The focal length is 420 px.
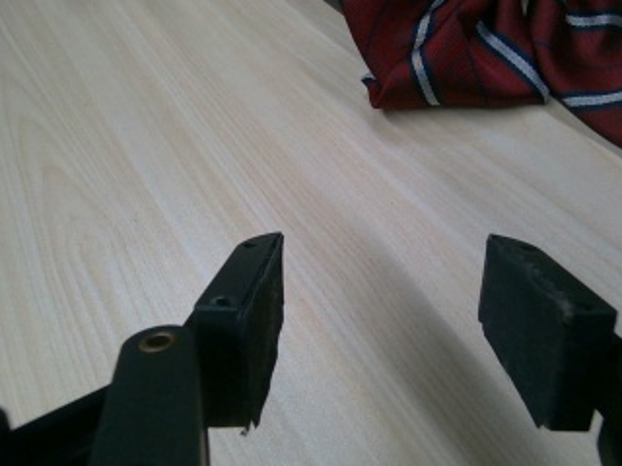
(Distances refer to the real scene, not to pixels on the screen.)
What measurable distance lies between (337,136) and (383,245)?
0.053m

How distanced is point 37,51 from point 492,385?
29.3 centimetres

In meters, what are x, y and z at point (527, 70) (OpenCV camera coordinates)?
(0.081, -0.061, 0.152)

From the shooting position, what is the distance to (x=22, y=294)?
19.2 cm

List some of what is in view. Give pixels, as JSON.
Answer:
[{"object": "red striped bow tie", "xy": [560, 59]}]

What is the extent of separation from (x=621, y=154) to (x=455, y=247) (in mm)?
68

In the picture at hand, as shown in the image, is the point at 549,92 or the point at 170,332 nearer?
the point at 170,332

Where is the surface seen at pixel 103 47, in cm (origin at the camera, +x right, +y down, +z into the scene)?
(-11.4, -10.3, 24.0)

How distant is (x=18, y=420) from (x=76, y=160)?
117 mm

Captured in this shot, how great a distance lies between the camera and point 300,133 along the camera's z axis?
0.184 metres

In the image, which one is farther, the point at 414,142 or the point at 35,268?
the point at 35,268

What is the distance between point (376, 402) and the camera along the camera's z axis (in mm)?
136

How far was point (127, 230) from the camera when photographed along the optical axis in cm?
18.9

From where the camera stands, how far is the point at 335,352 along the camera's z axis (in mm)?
146

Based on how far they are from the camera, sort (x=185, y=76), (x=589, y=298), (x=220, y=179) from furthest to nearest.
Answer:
1. (x=185, y=76)
2. (x=220, y=179)
3. (x=589, y=298)

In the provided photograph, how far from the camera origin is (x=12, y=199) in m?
0.216

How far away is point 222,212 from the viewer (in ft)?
0.588

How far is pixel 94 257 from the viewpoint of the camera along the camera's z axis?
0.189 metres
